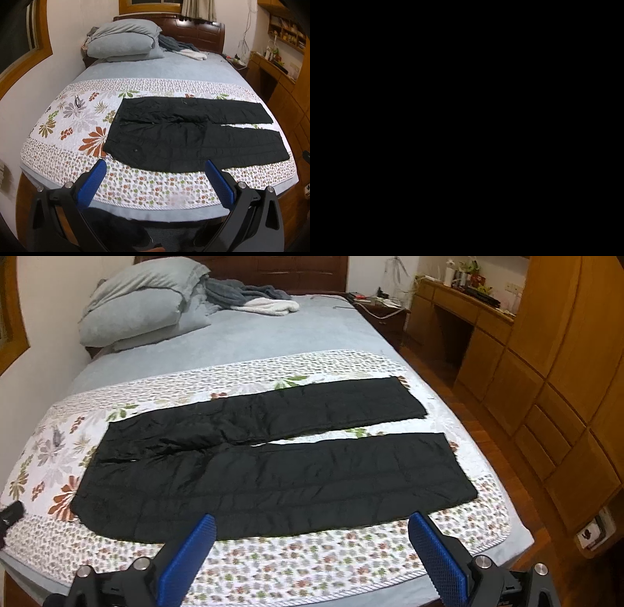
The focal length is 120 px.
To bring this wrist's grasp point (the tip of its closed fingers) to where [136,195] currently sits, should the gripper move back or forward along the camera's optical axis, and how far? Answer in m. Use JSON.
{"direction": "forward", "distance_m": 0.186}

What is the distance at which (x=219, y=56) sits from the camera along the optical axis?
1385mm

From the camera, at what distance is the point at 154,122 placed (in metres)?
0.52

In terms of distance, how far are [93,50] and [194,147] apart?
1241mm

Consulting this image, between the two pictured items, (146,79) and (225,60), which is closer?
(146,79)

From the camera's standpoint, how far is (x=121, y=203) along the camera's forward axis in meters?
0.30

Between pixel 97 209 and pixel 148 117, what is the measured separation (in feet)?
1.38

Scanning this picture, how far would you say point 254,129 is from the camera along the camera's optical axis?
46.9 centimetres

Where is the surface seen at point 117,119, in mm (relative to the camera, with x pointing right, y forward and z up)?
(-177, 525, 37)

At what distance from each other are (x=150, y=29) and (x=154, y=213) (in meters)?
1.34

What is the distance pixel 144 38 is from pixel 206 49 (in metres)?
1.16

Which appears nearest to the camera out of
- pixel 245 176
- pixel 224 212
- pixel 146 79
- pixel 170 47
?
pixel 224 212

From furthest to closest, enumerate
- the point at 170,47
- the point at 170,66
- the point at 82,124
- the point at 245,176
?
the point at 170,47, the point at 170,66, the point at 82,124, the point at 245,176

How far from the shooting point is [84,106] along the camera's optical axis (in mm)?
592

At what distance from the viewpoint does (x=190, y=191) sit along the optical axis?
32.5cm

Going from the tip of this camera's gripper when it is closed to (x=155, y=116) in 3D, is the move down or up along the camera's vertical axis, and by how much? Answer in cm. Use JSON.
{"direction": "up", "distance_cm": 8.2}

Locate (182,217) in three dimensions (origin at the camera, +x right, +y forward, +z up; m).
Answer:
(0.078, 0.273, -0.268)

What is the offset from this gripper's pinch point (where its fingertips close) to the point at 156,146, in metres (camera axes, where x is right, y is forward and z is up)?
(0.002, 0.295, -0.035)

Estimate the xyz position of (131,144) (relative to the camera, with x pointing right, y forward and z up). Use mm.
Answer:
(-88, 428, -63)

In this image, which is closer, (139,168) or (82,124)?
(139,168)

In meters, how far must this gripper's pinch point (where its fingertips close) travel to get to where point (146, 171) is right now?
0.27

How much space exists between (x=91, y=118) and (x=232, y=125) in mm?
700

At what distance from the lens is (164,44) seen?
1209 mm

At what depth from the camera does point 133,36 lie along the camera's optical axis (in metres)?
0.88

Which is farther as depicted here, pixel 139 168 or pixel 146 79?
pixel 146 79

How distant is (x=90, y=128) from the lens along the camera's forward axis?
0.48 m

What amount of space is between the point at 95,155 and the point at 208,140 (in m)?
0.44
